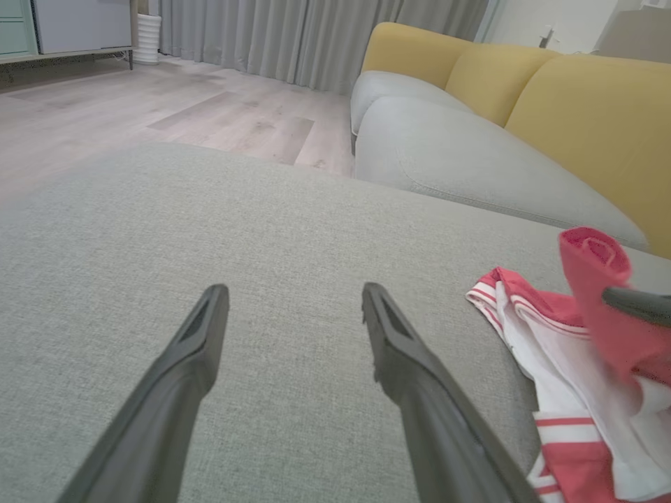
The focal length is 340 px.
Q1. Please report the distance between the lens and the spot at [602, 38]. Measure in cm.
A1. 160.6 cm

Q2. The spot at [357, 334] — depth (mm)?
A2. 235 mm

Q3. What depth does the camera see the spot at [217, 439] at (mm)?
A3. 163 mm

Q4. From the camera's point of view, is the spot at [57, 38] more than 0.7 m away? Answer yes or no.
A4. yes

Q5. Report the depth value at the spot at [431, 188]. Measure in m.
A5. 0.684 m

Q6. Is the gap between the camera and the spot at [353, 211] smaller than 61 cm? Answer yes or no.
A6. yes

